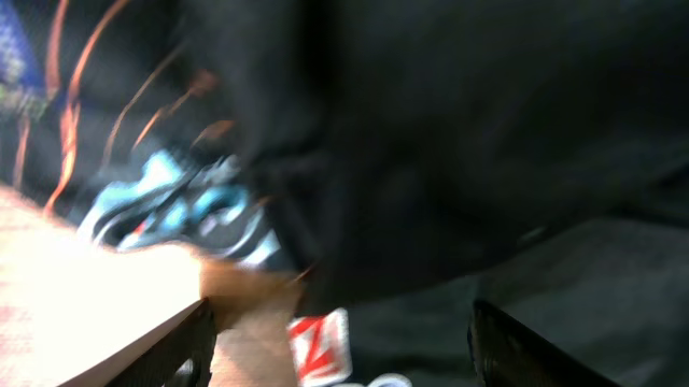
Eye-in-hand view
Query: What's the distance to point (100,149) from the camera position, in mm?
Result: Close to 78 mm.
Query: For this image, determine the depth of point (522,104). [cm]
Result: The depth is 8.4 cm.
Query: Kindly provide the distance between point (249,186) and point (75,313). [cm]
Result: Close to 6.0 cm.
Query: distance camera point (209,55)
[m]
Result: Depth: 0.073 m.
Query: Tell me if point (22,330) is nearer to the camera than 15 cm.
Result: yes
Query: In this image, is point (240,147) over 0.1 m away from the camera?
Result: no
